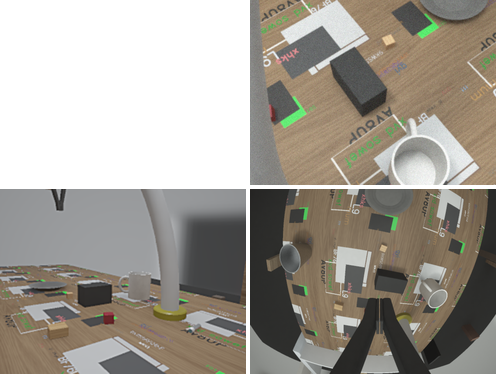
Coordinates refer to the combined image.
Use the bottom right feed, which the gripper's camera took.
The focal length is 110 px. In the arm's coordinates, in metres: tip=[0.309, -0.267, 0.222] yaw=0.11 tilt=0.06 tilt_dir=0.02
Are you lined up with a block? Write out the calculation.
Block: pixel (382, 248)
Where the gripper would land: (374, 247)
Gap right in the picture ~ 0.027 m
Gap up in the picture ~ 0.000 m
Picture right, in the arm's axes = (cos(yaw), sin(yaw)) = (cos(0.11), sin(0.11)) = (0.994, 0.110)
Picture up, in the arm's axes = (-sin(yaw), cos(yaw)) = (-0.110, 0.994)
Move = gap right * picture right + gap up * picture up = 0.027 * (0.994, 0.110) + 0.000 * (-0.110, 0.994) = (0.027, 0.003) m
New position = tip + move = (0.309, -0.267) + (0.027, 0.003) = (0.336, -0.264) m
Distance to move = sqrt(0.027**2 + 0.003**2) = 0.027 m
Lined up (within 0.02 m)? 0.027 >= 0.02, so no
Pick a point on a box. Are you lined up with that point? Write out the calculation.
Box: pixel (390, 281)
Where the gripper would land: (374, 247)
Gap right in the picture ~ 0.047 m
Gap up in the picture ~ -0.095 m
Picture right, in the arm's axes = (cos(yaw), sin(yaw)) = (cos(0.11), sin(0.11)) = (0.994, 0.110)
Picture up, in the arm's axes = (-sin(yaw), cos(yaw)) = (-0.110, 0.994)
Move = gap right * picture right + gap up * picture up = 0.047 * (0.994, 0.110) + (-0.095) * (-0.110, 0.994) = (0.057, -0.089) m
New position = tip + move = (0.309, -0.267) + (0.057, -0.089) = (0.366, -0.356) m
Distance to move = sqrt(0.057**2 + (-0.089)**2) = 0.106 m
Lined up (within 0.02 m)? 0.106 >= 0.02, so no
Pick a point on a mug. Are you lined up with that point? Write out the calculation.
Mug: pixel (436, 296)
Where the gripper would land: (374, 247)
Gap right in the picture ~ 0.246 m
Gap up in the picture ~ -0.184 m
Picture right, in the arm's axes = (cos(yaw), sin(yaw)) = (cos(0.11), sin(0.11)) = (0.994, 0.110)
Picture up, in the arm's axes = (-sin(yaw), cos(yaw)) = (-0.110, 0.994)
Move = gap right * picture right + gap up * picture up = 0.246 * (0.994, 0.110) + (-0.184) * (-0.110, 0.994) = (0.265, -0.156) m
New position = tip + move = (0.309, -0.267) + (0.265, -0.156) = (0.574, -0.423) m
Distance to move = sqrt(0.265**2 + (-0.156)**2) = 0.308 m
Lined up (within 0.02 m)? 0.308 >= 0.02, so no
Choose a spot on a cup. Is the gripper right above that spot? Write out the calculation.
Cup: pixel (293, 256)
Where the gripper would land: (374, 247)
Gap right in the picture ~ -0.289 m
Gap up in the picture ~ -0.002 m
Picture right, in the arm's axes = (cos(yaw), sin(yaw)) = (cos(0.11), sin(0.11)) = (0.994, 0.110)
Picture up, in the arm's axes = (-sin(yaw), cos(yaw)) = (-0.110, 0.994)
Move = gap right * picture right + gap up * picture up = -0.289 * (0.994, 0.110) + (-0.002) * (-0.110, 0.994) = (-0.287, -0.034) m
New position = tip + move = (0.309, -0.267) + (-0.287, -0.034) = (0.022, -0.301) m
Distance to move = sqrt((-0.287)**2 + (-0.034)**2) = 0.289 m
Lined up (within 0.02 m)? 0.289 >= 0.02, so no
